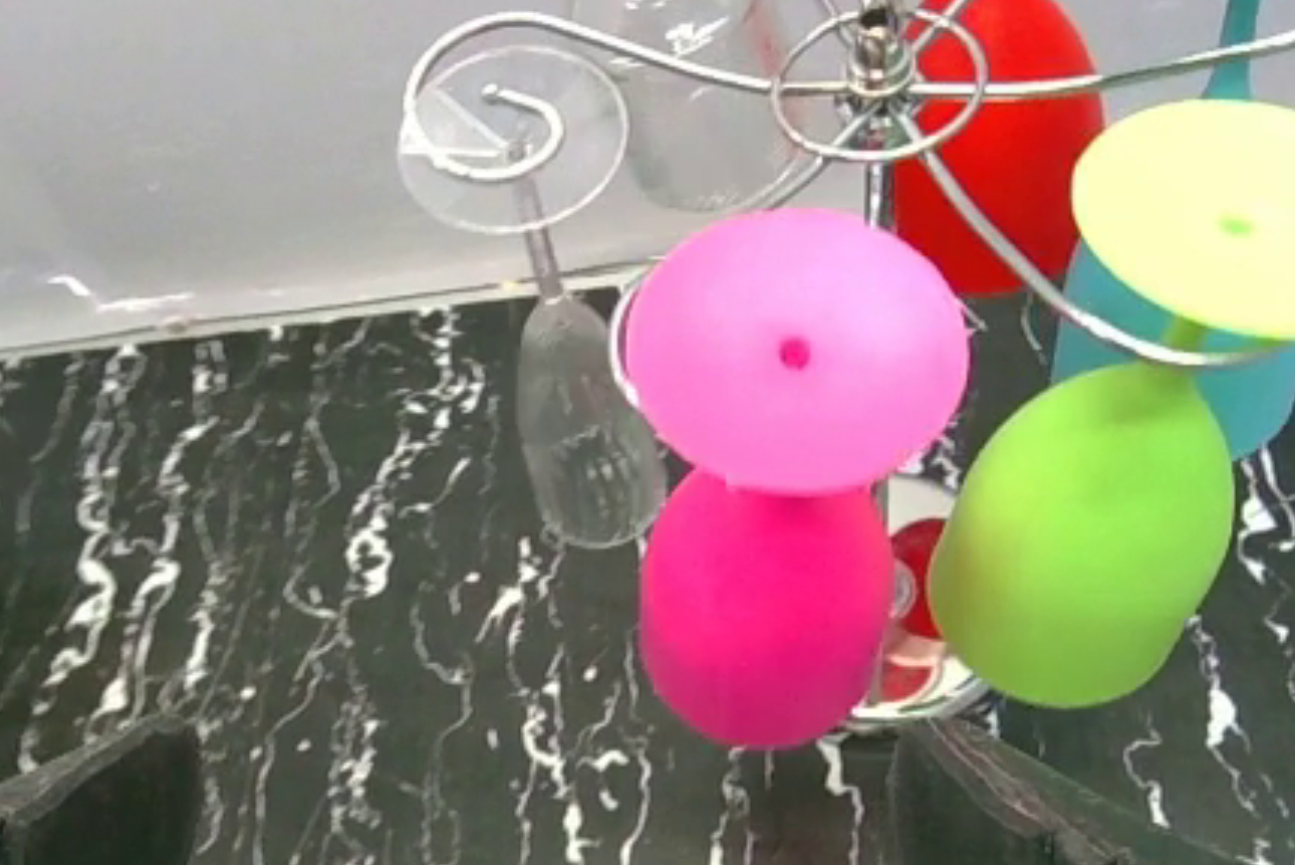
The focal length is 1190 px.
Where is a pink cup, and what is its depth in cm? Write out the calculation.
Pixel: (763, 592)
Endpoints: (642, 600), (887, 627)
Size in the image = sqrt((887 - 642)^2 + (627 - 600)^2) = 246 px
Physical size: about 7.4 cm
Depth = focal length * physical size / size in the image = 1190 * 7.4 / 246 = 35.8 cm
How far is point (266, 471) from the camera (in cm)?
70.6
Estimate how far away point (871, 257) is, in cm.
27.0
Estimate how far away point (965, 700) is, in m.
0.550
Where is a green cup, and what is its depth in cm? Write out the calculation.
Pixel: (1082, 547)
Endpoints: (975, 462), (1203, 598)
Size in the image = sqrt((1203 - 975)^2 + (598 - 462)^2) = 265 px
Physical size: about 7.5 cm
Depth = focal length * physical size / size in the image = 1190 * 7.5 / 265 = 33.7 cm
